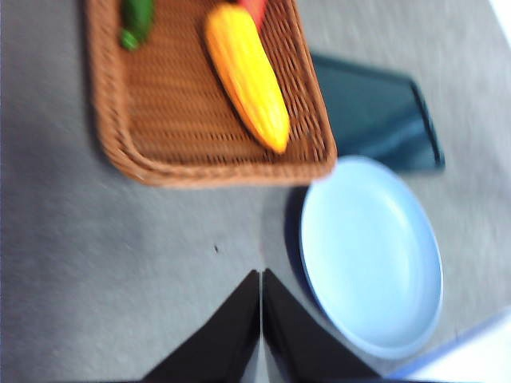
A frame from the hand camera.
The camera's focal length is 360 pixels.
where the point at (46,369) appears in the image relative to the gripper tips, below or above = below
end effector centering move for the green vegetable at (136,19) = left 10 centimeters, then up 10 centimeters
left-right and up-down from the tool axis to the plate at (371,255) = right 12 centimeters, then down 13 centimeters
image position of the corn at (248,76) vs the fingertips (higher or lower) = higher
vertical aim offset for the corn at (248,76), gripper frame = up 5 centimeters
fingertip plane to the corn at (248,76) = 23 centimeters
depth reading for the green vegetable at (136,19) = 29 centimeters
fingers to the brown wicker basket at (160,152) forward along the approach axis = 18 centimeters
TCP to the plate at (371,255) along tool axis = 24 centimeters
